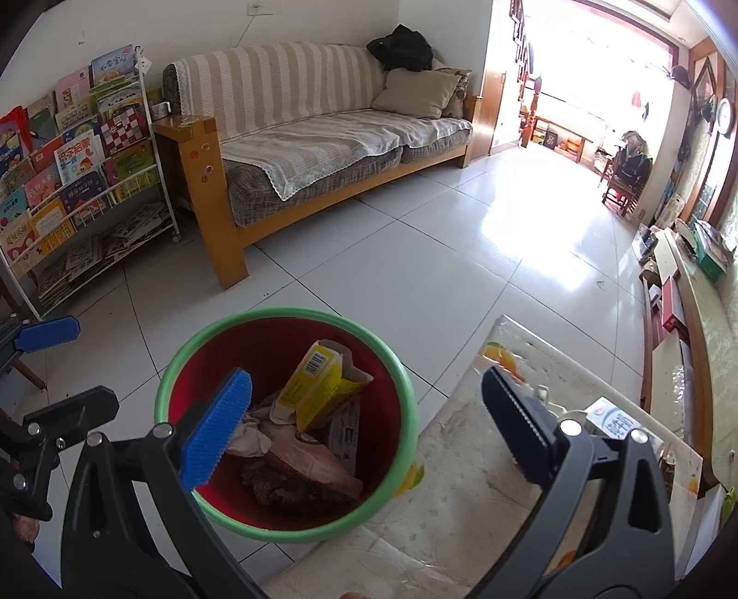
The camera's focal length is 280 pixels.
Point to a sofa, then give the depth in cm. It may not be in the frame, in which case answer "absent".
<313, 138>, 101.5cm
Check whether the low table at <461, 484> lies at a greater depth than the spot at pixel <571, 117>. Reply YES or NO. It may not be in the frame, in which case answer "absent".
NO
